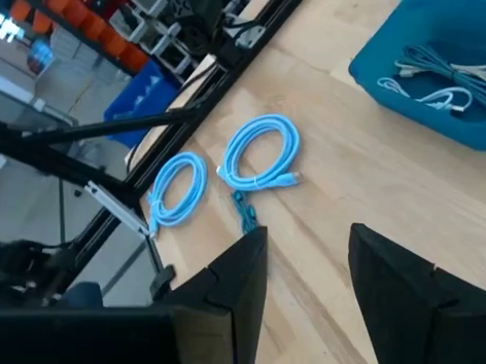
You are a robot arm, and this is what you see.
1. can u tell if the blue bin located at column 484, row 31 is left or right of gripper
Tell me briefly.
My answer: right.
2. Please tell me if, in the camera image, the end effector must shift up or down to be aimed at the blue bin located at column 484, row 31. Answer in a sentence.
Head up to aim at the blue bin located at column 484, row 31.
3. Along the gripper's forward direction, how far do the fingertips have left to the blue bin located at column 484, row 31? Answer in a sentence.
That'd be 29.7 centimeters.
